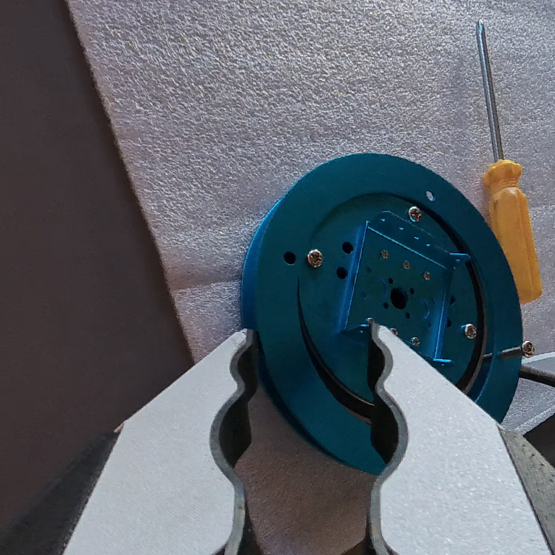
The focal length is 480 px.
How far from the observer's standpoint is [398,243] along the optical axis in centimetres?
18.3

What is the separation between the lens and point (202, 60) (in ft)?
0.625

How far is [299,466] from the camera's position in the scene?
0.164 m

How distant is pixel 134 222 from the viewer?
0.164m

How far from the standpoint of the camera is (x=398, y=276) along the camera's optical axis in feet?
0.587

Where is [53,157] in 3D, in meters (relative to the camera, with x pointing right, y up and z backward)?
(-0.065, 0.032, -0.158)

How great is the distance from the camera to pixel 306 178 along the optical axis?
0.175 meters

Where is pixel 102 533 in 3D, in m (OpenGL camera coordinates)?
(-0.027, -0.039, -0.070)

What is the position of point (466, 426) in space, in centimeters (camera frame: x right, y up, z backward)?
(3.7, -2.9, -8.8)

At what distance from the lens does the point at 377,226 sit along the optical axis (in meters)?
0.179

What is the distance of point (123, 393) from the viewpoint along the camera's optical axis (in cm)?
14.7

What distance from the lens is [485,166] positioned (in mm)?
257
